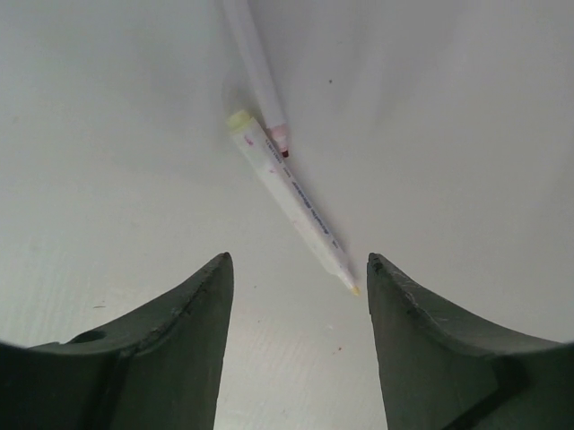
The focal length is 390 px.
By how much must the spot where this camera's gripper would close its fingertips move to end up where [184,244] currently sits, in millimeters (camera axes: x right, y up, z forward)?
(-54, 4, 35)

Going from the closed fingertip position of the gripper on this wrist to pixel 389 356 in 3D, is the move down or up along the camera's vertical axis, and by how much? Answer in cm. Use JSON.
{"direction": "down", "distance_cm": 2.2}

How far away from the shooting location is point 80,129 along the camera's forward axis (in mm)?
163

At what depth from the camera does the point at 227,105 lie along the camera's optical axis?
0.562 ft

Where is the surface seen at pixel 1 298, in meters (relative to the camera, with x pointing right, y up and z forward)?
(-0.126, -0.037, 0.175)

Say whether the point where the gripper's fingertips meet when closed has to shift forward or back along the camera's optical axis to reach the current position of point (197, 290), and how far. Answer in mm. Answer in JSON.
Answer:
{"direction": "back", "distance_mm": 45}

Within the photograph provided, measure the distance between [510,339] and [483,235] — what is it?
0.554 ft

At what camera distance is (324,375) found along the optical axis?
222 millimetres

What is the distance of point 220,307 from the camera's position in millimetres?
123

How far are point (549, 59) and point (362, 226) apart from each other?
0.134 m

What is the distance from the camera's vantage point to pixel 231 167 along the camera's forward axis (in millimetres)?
179

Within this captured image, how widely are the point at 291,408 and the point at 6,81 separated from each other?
0.210 meters

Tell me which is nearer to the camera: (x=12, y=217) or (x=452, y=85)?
(x=12, y=217)

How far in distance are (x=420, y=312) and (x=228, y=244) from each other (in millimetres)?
118

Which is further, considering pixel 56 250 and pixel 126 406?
pixel 56 250

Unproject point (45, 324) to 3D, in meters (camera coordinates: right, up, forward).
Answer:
(-0.111, -0.051, 0.181)

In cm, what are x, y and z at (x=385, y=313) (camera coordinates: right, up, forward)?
(2.9, -2.9, 11.4)

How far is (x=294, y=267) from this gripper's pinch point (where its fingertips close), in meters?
0.051

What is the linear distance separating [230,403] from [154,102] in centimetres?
16.2

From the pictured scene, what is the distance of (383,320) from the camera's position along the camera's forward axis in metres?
0.116

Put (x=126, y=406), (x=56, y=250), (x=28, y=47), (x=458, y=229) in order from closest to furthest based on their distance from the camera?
(x=126, y=406), (x=28, y=47), (x=56, y=250), (x=458, y=229)

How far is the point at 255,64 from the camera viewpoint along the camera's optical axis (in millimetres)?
167

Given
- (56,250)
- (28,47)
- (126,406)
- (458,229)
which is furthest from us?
(458,229)

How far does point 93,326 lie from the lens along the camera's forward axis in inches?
7.33

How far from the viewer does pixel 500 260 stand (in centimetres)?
22.6

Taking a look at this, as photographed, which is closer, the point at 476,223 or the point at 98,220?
the point at 98,220

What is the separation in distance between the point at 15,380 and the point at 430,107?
7.64 inches
